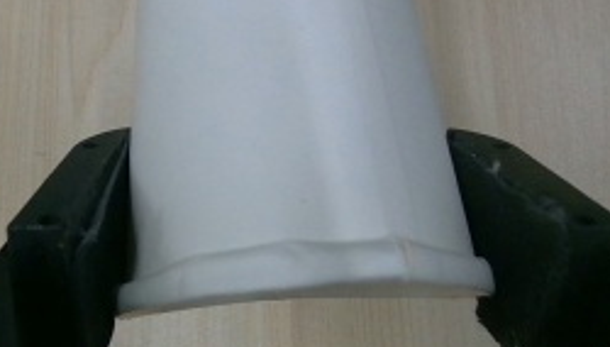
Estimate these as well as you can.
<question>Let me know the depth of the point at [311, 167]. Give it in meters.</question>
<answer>0.068 m</answer>
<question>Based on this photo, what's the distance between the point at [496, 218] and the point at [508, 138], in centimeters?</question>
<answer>10.8 cm</answer>
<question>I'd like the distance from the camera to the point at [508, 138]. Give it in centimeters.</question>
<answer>18.0 cm</answer>
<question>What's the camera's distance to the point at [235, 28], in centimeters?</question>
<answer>7.3 cm</answer>
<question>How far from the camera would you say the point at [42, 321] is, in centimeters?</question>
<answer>6.7 cm</answer>
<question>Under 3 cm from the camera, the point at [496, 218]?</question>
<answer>no</answer>
